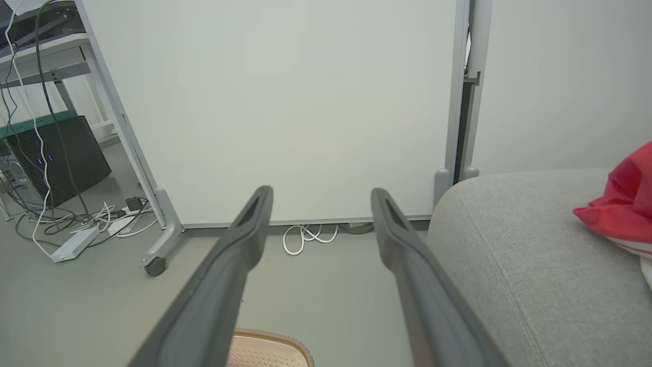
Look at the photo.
Estimate how far from the lens the surface at (476, 278) is.
[A] 35.7 in
[B] 20.8 in
[C] 12.1 in
Answer: C
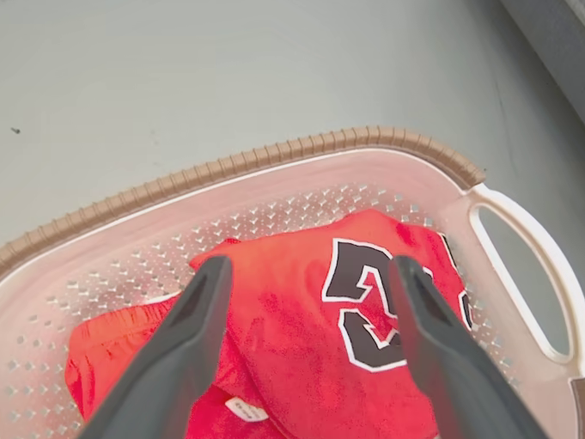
Estimate how far from the lens the surface at (79, 246) is.
[A] 5.3 in
[B] 8.8 in
[C] 14.8 in
[D] 24.8 in
Answer: B
